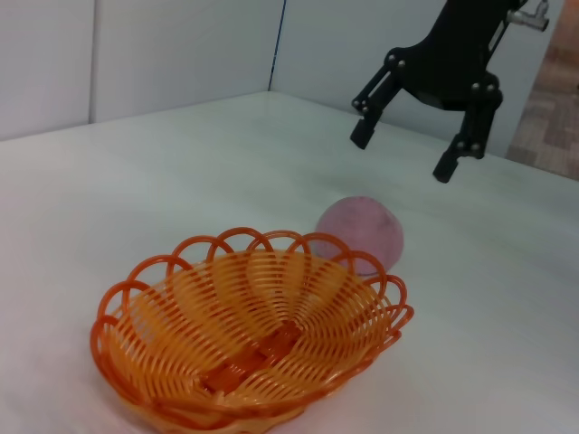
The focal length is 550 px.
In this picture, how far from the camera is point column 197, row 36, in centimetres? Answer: 65.5
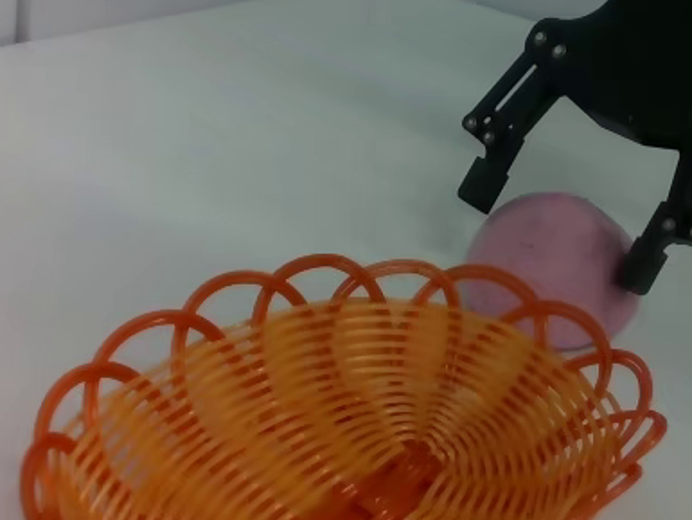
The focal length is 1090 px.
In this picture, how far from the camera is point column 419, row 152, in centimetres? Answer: 52.8
